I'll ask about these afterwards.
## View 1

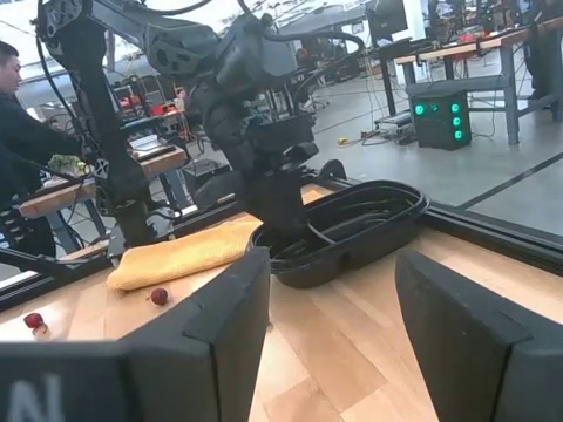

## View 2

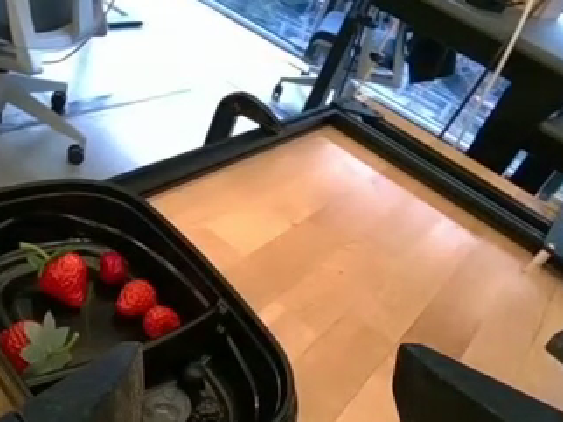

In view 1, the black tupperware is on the right.
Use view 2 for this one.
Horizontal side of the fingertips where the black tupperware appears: left
